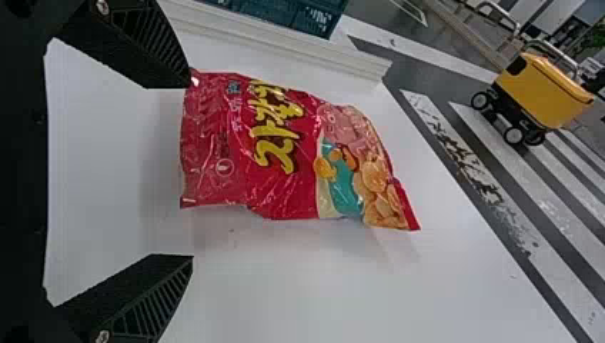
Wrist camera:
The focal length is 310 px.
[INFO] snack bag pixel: 264,150
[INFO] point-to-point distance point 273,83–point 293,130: 0.2 metres
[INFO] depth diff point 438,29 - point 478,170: 3.3 metres
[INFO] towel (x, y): can't see any towel
